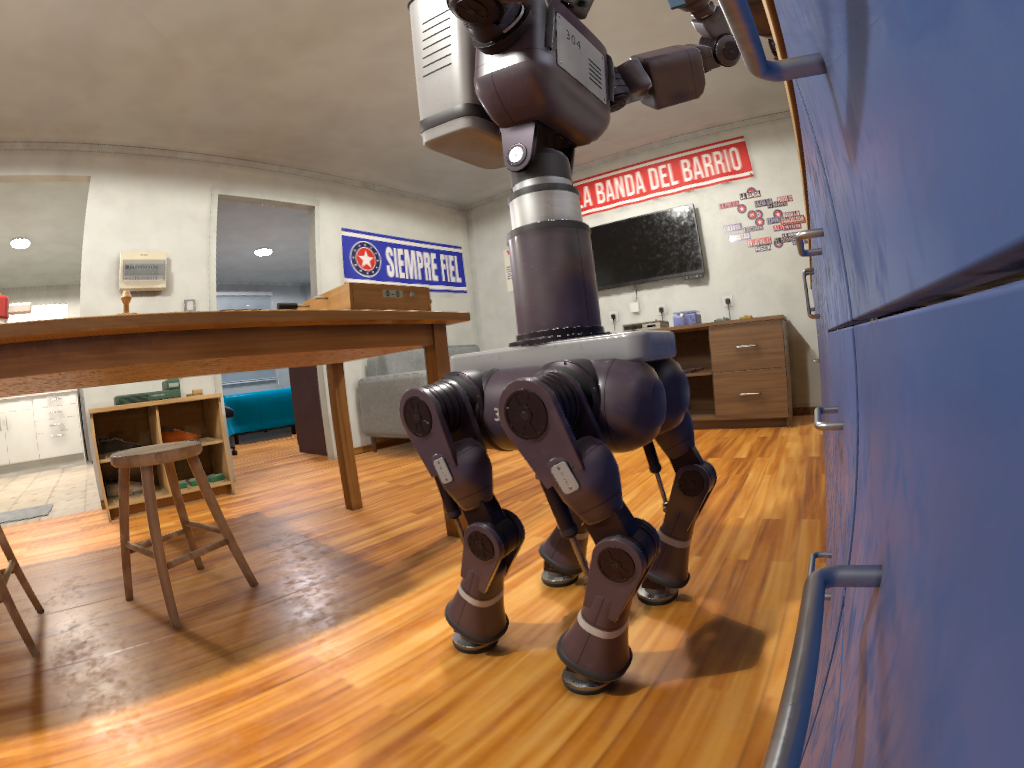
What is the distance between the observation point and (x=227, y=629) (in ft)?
2.854

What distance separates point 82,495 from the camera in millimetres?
2221

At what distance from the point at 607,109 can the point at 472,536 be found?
35.32 inches

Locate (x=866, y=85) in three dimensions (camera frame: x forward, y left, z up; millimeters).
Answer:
(91, -111, 93)

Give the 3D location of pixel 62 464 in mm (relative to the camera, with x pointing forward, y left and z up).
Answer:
(3460, 5246, -940)

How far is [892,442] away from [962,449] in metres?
0.110

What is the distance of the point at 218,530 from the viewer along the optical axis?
110.5 cm

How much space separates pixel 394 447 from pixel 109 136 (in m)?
3.219

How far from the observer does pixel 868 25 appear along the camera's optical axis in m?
0.066

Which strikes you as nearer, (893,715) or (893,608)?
(893,715)

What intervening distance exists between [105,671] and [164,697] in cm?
22.2

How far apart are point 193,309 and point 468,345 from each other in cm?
245.5

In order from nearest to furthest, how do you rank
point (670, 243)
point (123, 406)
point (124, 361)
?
point (124, 361)
point (123, 406)
point (670, 243)

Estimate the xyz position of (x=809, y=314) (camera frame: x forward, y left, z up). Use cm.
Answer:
(115.4, -88.3, 20.6)

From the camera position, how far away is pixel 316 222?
3.242 m

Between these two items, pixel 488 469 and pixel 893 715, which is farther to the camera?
pixel 488 469

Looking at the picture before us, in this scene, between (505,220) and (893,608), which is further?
(505,220)

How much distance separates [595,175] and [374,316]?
10.473 feet

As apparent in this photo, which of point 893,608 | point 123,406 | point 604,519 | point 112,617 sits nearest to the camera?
point 893,608

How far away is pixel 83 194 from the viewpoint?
7.369ft

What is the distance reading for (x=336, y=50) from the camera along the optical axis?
1.812m

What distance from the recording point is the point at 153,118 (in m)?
1.825

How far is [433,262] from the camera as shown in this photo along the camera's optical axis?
4251mm
